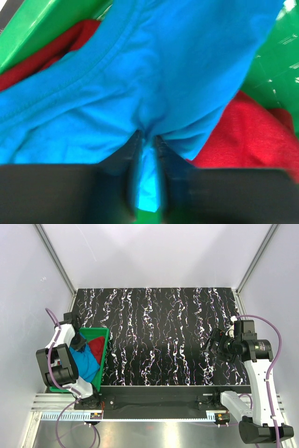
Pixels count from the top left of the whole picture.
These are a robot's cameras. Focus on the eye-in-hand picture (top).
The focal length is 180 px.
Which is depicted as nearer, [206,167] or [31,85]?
[31,85]

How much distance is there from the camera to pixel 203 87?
130mm

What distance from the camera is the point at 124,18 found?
0.134 m

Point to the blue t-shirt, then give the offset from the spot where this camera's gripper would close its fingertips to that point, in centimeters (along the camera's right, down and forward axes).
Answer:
[154,70], offset (0.6, -5.5, -0.1)

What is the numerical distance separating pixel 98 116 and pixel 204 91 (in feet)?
0.286

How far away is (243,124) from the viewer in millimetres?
154

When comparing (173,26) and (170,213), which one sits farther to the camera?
(173,26)

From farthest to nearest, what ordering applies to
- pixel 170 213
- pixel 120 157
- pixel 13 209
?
pixel 120 157 > pixel 170 213 > pixel 13 209

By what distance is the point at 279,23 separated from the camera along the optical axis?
0.136 metres

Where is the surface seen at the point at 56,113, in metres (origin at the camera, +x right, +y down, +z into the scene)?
(-0.077, 0.000, 0.150)

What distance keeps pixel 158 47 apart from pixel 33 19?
3.29 inches

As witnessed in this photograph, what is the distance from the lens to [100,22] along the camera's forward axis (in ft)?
0.476

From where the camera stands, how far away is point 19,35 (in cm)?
10.8

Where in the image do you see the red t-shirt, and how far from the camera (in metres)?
[253, 135], 0.155 metres

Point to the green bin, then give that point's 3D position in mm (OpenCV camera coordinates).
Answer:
(42, 28), at (-67, -53, 112)

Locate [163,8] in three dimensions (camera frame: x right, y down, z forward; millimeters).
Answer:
(10, -78, 134)

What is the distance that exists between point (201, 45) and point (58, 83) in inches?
4.43

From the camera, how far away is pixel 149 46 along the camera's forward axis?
14.3 centimetres

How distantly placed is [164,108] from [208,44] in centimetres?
5.7

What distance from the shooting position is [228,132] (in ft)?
0.512
